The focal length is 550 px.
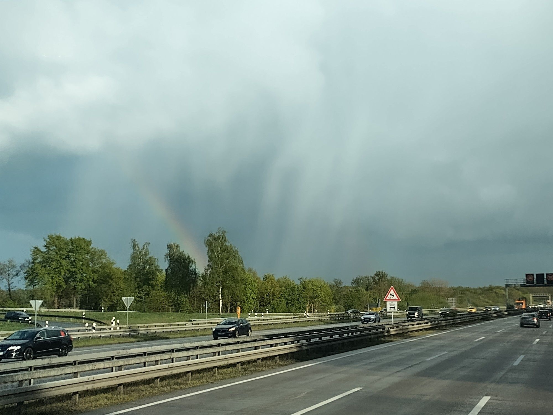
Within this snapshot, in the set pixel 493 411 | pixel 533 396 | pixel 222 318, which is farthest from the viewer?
pixel 222 318

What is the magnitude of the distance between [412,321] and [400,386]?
32.3 meters

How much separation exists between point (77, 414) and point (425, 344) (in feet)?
80.7

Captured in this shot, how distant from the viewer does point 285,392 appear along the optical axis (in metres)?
13.8

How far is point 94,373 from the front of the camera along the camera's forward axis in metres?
17.2

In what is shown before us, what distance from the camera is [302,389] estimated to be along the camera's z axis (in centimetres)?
1430

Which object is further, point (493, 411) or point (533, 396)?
point (533, 396)

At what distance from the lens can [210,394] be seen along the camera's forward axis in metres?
13.5

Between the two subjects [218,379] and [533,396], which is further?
[218,379]

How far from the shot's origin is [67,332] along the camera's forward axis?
32906 mm

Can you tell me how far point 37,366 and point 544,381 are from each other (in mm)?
13924

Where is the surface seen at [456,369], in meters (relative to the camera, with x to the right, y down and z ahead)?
(6.25, 5.63, 19.05)

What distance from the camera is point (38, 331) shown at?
2536cm

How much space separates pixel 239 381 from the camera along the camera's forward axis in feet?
53.3

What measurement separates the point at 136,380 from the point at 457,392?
26.8 ft

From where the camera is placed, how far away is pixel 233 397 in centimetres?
1303

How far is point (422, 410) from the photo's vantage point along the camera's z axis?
1125cm

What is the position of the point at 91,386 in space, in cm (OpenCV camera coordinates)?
(-425, 410, 1257)

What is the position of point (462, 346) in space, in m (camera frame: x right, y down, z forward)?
(10.28, 7.67, 30.16)

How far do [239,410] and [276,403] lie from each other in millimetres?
1075

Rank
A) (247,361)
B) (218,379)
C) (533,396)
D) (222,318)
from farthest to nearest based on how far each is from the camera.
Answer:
(222,318) → (247,361) → (218,379) → (533,396)

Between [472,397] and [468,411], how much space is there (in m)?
1.93

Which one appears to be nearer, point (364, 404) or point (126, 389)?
point (364, 404)
